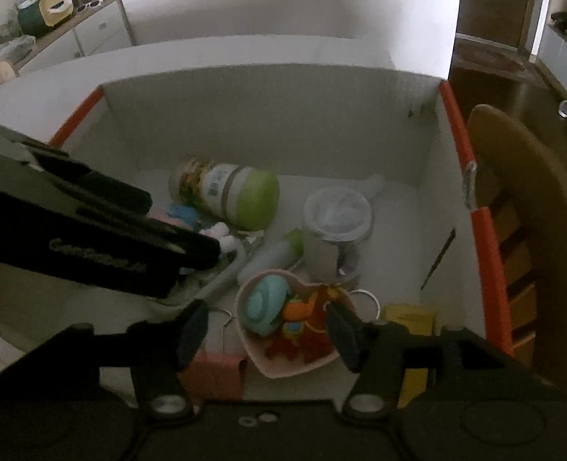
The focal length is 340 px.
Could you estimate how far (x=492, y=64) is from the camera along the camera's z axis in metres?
1.691

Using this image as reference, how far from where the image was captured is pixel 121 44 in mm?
1024

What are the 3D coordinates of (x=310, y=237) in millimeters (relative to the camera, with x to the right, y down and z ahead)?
(14, 4, 176)

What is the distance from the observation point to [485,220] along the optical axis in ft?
0.399

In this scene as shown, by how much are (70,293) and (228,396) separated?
0.515 feet

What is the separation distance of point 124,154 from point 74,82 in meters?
0.402

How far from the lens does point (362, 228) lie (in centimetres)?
16.9

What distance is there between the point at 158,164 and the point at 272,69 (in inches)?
5.67

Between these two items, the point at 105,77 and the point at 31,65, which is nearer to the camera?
the point at 105,77

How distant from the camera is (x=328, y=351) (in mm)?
174

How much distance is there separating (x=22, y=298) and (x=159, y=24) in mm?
1214

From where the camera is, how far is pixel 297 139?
246 mm

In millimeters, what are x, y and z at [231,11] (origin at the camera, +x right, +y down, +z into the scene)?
(-173, -749, 970)

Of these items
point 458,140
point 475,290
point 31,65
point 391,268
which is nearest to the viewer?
point 475,290

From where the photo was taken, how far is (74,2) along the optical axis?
2.757 ft

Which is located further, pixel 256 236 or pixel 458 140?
pixel 256 236

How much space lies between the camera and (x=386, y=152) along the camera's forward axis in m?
0.239
